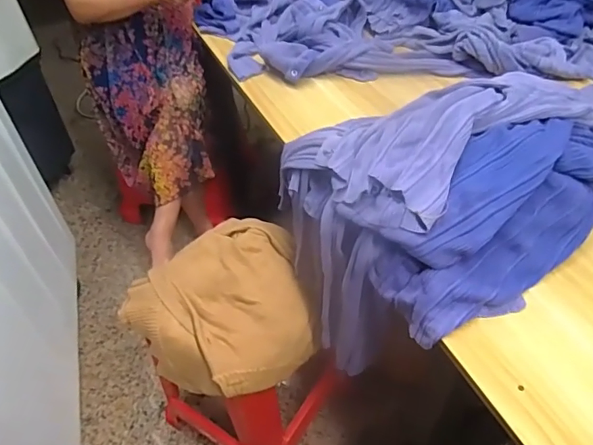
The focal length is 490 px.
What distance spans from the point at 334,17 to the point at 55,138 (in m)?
1.206

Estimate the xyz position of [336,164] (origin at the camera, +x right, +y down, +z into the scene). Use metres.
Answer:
(0.056, -0.081, 0.682)

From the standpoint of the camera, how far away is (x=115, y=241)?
1.648m

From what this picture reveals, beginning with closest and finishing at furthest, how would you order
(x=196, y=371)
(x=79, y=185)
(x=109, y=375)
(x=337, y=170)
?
(x=337, y=170)
(x=196, y=371)
(x=109, y=375)
(x=79, y=185)

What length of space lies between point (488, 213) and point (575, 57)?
1.800 ft

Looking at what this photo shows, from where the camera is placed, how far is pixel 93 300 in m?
1.491

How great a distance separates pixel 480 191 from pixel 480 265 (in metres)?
0.089

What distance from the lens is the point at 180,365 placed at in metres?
0.859

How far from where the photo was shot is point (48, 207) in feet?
4.050

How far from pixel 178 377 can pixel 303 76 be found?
24.03 inches

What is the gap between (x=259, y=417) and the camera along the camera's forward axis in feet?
3.188

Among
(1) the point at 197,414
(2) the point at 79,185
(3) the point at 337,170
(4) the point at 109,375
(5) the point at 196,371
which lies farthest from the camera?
(2) the point at 79,185

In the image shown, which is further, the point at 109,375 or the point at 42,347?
the point at 109,375

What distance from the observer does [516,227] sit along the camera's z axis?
1.937 feet

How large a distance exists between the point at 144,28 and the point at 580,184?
3.495ft

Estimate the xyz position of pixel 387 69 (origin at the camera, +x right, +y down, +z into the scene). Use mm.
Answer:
(183, -306, 973)

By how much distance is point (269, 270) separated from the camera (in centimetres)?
90.4

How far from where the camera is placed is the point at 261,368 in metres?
0.831

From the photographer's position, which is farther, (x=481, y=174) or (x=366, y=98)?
(x=366, y=98)

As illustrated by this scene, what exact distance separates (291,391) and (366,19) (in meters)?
0.918

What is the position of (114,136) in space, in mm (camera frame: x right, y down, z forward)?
(-501, -235, 1340)

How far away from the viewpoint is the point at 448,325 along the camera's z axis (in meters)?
0.573

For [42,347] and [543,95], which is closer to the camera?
[543,95]
